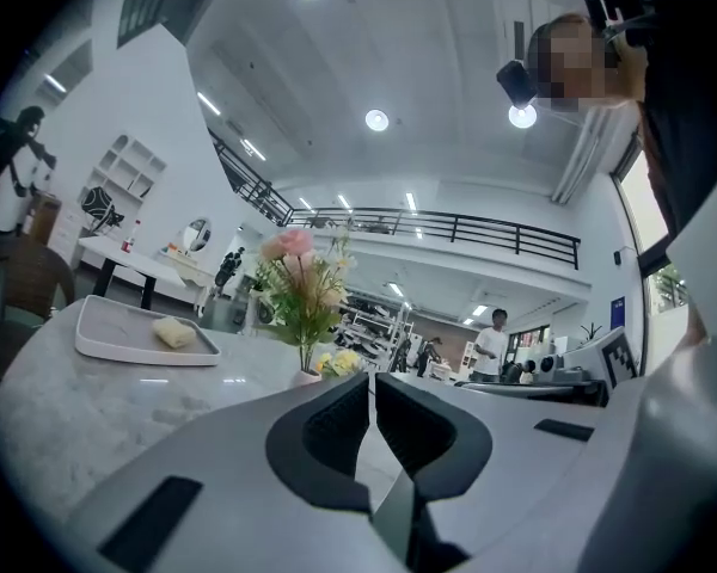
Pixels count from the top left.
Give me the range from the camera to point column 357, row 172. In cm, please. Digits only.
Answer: 524.3
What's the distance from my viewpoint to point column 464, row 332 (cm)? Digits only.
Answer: 561.3
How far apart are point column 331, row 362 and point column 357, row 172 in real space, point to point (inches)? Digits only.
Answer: 240.6
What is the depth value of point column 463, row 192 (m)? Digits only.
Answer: 3.634
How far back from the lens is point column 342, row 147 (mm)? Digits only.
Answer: 4575
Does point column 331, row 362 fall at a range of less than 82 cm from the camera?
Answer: Yes
